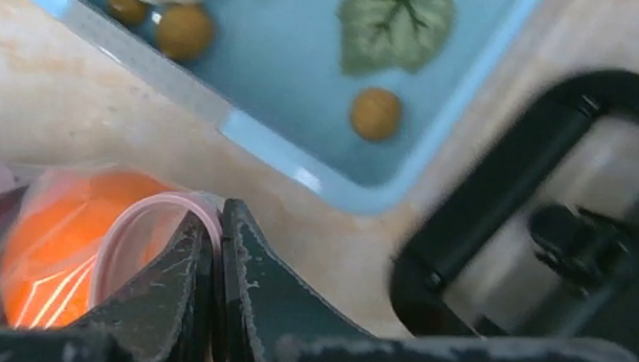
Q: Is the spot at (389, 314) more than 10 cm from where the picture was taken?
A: Yes.
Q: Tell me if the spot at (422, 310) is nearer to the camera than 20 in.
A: Yes.
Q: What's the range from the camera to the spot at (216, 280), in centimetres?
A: 10.5 cm.
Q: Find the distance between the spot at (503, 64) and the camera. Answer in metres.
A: 0.291 m.
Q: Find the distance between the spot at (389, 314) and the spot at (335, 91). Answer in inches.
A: 4.1 in.
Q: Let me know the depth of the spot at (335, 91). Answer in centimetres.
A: 29.6 cm.
